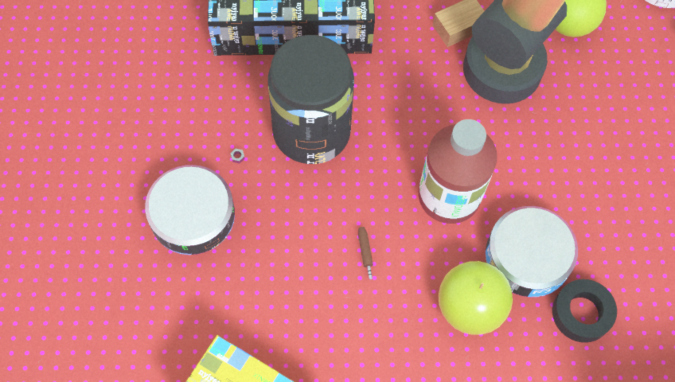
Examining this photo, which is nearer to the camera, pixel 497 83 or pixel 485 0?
pixel 497 83

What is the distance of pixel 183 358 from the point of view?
2.924 ft

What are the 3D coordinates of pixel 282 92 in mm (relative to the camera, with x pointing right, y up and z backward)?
(-50, 90, -861)

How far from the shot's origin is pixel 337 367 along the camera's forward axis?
0.891 metres

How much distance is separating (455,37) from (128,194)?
38.5 centimetres

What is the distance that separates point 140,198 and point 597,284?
1.505 ft

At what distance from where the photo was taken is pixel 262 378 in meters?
0.812

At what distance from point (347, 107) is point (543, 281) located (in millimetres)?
247

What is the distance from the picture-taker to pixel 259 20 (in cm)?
96.3

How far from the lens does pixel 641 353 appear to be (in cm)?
90.2

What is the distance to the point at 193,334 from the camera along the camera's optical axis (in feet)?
2.955

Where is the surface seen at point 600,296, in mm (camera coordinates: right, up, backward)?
(252, -101, -904)

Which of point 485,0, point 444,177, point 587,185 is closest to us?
point 444,177

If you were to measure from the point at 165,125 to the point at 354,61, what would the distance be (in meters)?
0.213

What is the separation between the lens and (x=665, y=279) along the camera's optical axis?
0.932m

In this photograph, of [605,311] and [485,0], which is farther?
[485,0]

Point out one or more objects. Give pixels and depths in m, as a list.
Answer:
- block (457, 21): 1.018 m
- can (532, 250): 0.904 m

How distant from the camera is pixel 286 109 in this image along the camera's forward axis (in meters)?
0.875
